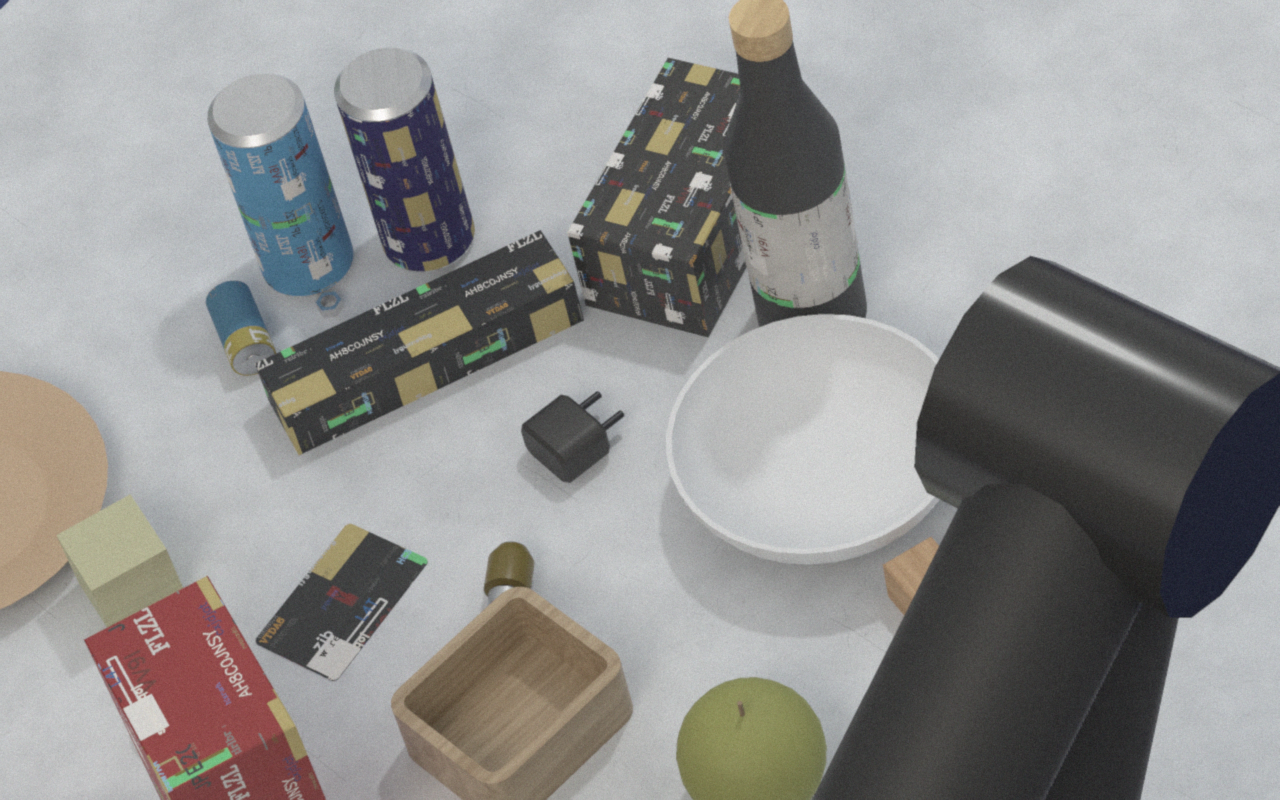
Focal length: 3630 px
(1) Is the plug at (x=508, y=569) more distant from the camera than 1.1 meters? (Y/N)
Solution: Y
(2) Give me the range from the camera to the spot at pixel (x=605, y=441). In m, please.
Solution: approx. 1.91 meters
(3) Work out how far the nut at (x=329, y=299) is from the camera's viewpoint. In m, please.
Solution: approx. 2.02 meters
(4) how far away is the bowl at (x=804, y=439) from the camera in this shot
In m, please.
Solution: approx. 1.91 meters
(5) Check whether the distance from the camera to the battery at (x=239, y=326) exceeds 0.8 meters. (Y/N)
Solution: Y
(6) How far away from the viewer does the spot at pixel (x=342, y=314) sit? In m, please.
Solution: approx. 2.02 meters
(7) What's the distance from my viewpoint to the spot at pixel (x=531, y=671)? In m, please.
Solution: approx. 1.85 meters
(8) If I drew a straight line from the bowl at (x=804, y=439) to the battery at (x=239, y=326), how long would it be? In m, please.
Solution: approx. 0.32 meters
